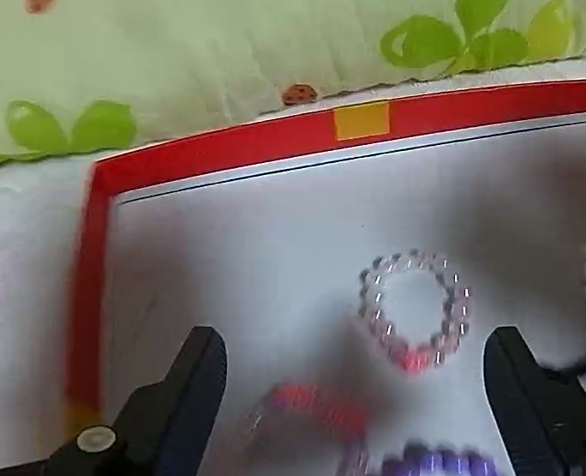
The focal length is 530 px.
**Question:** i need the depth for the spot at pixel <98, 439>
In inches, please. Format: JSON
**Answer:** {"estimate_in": 3.1}

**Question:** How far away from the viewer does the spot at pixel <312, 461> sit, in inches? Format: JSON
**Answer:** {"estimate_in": 6.9}

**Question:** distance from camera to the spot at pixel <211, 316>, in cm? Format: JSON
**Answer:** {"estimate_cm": 21.2}

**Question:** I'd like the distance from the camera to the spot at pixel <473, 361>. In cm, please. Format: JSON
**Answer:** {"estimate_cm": 18.8}

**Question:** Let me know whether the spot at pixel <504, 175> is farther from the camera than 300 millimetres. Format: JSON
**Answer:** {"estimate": false}

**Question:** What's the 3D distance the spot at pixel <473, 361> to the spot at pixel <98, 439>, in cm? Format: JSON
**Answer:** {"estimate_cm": 14.9}

